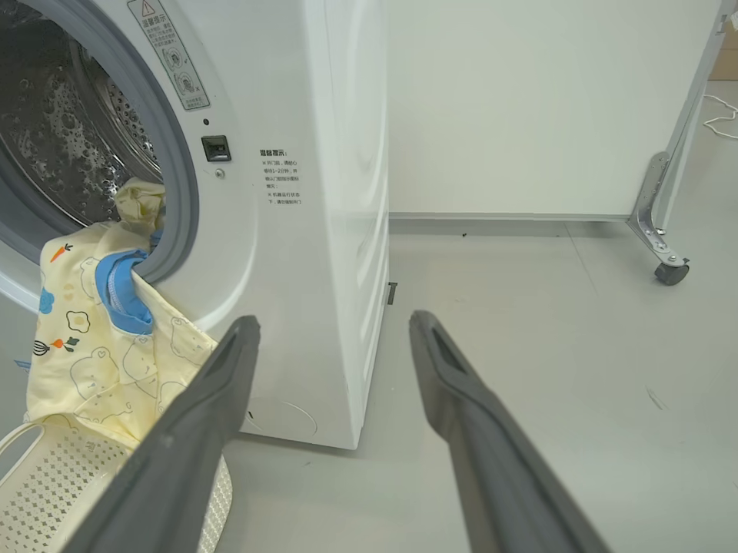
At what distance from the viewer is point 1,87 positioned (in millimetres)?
409

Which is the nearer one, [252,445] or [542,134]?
[252,445]

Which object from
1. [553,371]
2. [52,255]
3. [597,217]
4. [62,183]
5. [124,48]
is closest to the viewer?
[124,48]

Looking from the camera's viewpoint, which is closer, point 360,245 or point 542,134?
point 360,245

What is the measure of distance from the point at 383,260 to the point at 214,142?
479 mm

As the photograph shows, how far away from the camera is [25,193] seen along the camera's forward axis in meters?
0.445

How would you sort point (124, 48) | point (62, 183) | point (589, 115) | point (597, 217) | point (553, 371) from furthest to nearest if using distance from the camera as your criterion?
point (597, 217) → point (589, 115) → point (553, 371) → point (62, 183) → point (124, 48)

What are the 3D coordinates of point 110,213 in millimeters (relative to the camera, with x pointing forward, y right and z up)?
(555, -405, 99)

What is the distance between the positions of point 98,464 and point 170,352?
0.924 feet

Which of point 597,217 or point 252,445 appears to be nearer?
point 252,445

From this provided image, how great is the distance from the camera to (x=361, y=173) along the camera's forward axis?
1.472 ft

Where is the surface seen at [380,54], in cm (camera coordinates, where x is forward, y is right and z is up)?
(50.8, 1.6, 30.1)

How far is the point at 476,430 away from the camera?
7.2 cm

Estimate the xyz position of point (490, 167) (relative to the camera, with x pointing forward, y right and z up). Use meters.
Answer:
(0.910, 0.286, 0.258)

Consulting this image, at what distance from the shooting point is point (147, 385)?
47.4 centimetres

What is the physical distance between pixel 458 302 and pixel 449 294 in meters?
0.032

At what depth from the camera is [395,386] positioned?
0.679 meters

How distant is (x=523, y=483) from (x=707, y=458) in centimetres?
72.0

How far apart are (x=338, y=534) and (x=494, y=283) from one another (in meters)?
0.615

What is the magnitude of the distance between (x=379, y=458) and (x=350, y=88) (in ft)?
1.666

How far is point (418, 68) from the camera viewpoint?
2.595 feet

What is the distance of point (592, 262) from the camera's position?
3.107 ft

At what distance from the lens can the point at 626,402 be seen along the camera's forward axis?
0.642 metres
